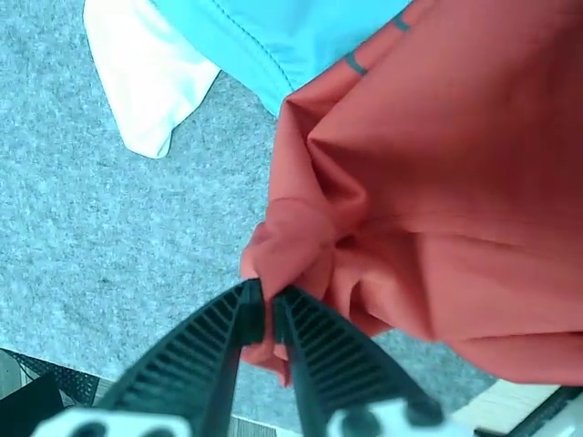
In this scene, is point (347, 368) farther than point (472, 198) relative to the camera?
No

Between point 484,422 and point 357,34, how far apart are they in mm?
206

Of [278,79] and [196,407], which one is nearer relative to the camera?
[196,407]

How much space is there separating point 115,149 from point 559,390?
0.935 ft

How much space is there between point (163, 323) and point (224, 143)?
13.0 centimetres

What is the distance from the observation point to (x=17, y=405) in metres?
1.05

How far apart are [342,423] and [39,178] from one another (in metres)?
0.29

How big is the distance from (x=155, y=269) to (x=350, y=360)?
0.681 ft

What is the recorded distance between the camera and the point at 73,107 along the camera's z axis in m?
0.27

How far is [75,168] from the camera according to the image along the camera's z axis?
0.28 meters

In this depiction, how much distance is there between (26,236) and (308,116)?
0.814 ft

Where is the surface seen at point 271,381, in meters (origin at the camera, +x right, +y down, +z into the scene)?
(-0.011, 0.102, 0.259)

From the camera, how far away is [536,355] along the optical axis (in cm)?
15.6

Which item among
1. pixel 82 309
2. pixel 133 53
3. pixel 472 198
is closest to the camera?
pixel 472 198

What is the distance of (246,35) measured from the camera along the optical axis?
17.6cm

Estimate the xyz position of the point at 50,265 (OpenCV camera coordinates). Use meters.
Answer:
(-0.175, 0.034, 0.301)

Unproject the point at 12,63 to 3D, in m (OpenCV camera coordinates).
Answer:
(-0.188, -0.106, 0.278)

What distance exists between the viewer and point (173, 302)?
272 mm

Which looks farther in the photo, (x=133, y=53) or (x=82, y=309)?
(x=82, y=309)

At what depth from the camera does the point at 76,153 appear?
0.28 m

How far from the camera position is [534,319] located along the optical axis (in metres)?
0.15

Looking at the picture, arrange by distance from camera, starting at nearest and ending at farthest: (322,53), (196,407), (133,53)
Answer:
(196,407) → (322,53) → (133,53)

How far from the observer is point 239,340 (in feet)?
0.36
